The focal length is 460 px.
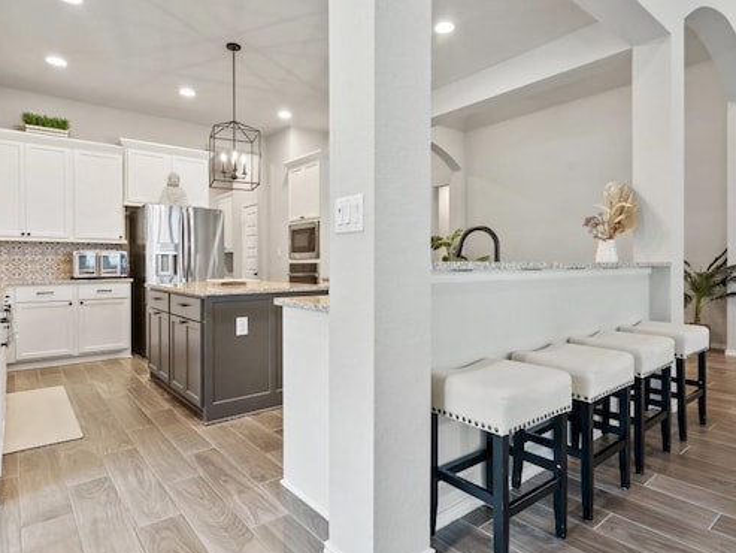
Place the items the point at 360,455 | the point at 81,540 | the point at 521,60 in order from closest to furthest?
the point at 360,455 < the point at 81,540 < the point at 521,60

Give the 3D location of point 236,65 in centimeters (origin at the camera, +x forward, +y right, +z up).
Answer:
(471, -133, 215)

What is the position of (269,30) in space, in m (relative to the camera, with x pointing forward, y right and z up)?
(4.04, -0.86, 2.14)

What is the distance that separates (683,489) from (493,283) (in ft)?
4.26

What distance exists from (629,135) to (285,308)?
17.1 ft

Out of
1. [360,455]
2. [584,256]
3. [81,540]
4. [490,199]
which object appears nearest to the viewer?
[360,455]

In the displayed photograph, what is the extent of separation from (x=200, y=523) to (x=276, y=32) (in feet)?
12.6

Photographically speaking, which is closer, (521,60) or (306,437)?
(306,437)

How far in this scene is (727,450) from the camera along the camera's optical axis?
245 centimetres

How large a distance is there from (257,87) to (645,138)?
158 inches

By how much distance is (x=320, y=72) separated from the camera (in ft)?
16.2

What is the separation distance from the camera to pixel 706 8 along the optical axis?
359cm

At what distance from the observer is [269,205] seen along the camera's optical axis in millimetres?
7210

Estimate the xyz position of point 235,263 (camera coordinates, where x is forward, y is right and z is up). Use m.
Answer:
(7.84, -2.26, 0.21)

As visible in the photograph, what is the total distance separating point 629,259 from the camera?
5.37 meters

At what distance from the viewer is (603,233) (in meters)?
3.16

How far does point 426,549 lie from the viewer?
1550mm

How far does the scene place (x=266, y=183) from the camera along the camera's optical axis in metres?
7.24

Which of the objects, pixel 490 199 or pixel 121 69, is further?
pixel 490 199

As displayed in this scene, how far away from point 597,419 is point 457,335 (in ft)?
4.39

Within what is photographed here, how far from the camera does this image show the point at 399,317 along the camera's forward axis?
1.46 metres

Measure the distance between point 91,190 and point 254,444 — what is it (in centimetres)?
405

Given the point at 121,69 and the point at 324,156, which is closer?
the point at 121,69
